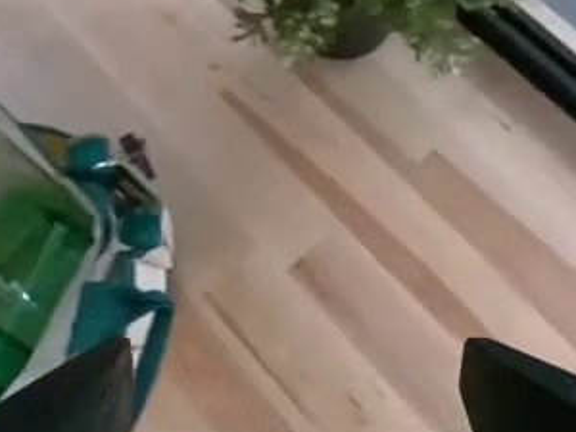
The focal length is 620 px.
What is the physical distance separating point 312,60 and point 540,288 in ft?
0.632

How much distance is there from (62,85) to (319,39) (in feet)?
0.720

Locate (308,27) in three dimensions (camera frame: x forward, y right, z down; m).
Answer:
(0.261, 0.008, -0.077)

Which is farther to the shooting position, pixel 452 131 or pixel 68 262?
pixel 452 131

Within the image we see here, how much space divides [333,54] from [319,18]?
0.429 ft

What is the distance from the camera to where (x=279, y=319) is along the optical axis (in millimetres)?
358

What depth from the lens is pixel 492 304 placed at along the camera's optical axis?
13.86 inches

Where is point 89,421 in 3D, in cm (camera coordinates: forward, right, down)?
(7.9, -2.6, 2.7)

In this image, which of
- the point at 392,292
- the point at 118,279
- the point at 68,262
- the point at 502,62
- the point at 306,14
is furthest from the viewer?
the point at 502,62

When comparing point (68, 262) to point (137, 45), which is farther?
point (137, 45)

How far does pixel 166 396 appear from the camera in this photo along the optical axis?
350 millimetres

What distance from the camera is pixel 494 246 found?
0.361 meters

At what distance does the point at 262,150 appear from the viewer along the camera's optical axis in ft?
1.268

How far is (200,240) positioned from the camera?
1.226 feet

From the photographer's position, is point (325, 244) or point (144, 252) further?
point (325, 244)

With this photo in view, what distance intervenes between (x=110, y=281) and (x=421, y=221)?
0.656 feet

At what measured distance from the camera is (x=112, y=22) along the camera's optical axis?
418mm

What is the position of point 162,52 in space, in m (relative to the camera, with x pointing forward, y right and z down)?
(0.410, -0.083, -0.106)

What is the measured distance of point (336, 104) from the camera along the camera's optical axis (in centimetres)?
39.1

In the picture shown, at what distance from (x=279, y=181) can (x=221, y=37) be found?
106 millimetres

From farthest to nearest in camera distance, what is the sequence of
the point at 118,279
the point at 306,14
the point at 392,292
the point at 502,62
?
the point at 502,62
the point at 392,292
the point at 306,14
the point at 118,279

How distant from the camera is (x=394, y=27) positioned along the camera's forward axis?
26.7 cm

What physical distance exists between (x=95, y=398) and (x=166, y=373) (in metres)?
0.284
